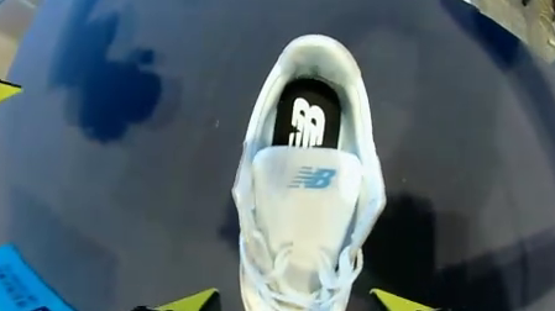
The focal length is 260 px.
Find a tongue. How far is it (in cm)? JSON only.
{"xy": [307, 188], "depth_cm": 17.4}
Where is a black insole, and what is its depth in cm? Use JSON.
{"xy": [307, 110], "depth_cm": 22.0}
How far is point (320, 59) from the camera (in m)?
0.159
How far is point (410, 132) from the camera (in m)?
0.259
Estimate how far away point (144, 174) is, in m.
0.274
